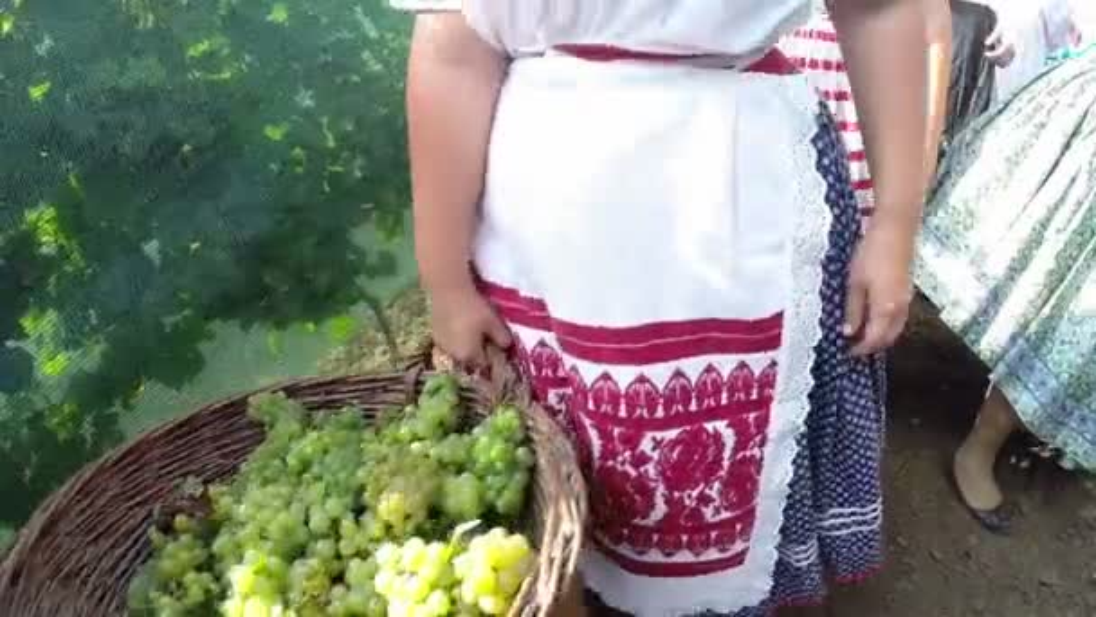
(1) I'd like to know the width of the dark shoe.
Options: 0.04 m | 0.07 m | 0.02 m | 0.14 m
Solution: 0.07 m
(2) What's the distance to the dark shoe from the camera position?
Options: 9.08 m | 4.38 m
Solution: 4.38 m
